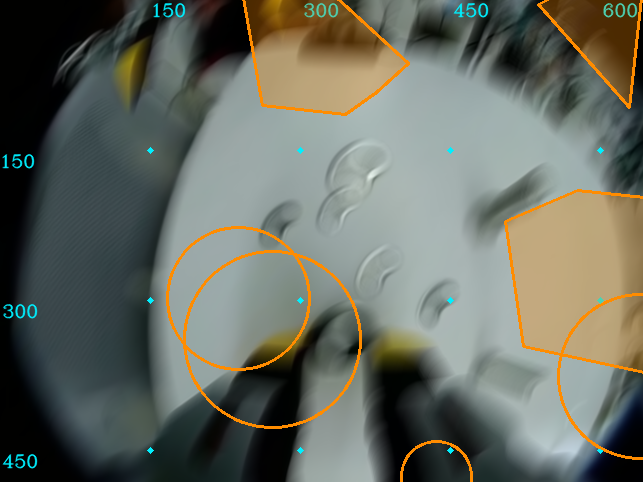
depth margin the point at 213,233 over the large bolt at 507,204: 4.0 cm
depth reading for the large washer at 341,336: 12.3 cm
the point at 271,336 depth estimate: 12.4 cm
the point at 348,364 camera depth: 11.9 cm
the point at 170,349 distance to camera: 12.0 cm
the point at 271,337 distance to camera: 12.4 cm
